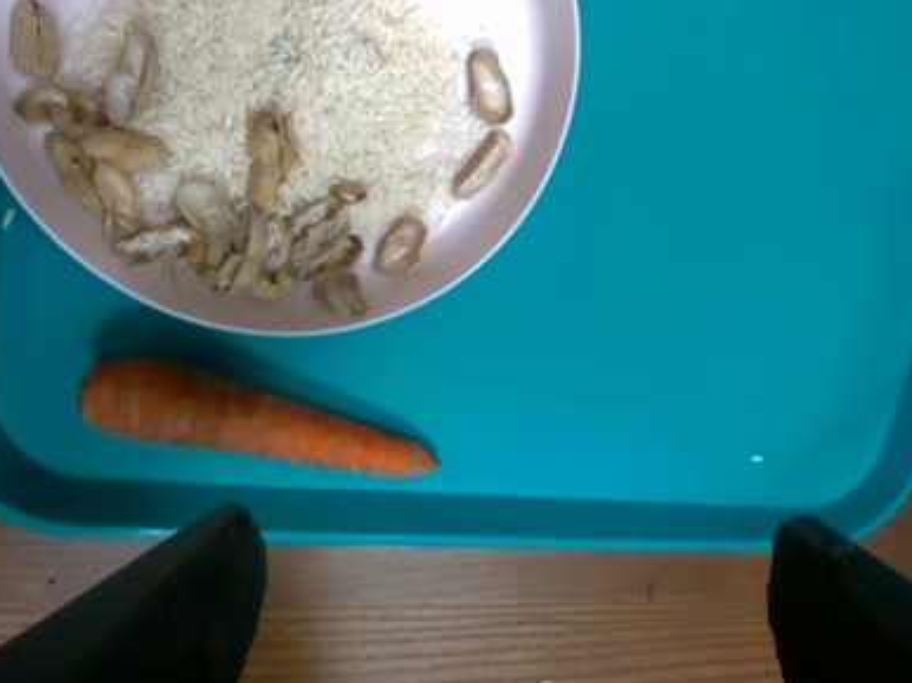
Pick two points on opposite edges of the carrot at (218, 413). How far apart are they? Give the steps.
Physical size ≈ 12.5 cm
Edge pixels: (83, 386), (433, 456)
Size in the image = √((433 - 83)² + (456 - 386)²) = 357 px
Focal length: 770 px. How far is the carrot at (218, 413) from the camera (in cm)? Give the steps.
Distance = focal length · physical size / size in the image = 770 · 12.5 / 357 = 27.0 cm
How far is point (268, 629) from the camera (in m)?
0.31
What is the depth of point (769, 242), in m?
0.33
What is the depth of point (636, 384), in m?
0.33
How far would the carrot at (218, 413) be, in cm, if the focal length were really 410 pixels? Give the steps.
Distance = focal length · physical size / size in the image = 410 · 12.5 / 357 = 14.4 cm
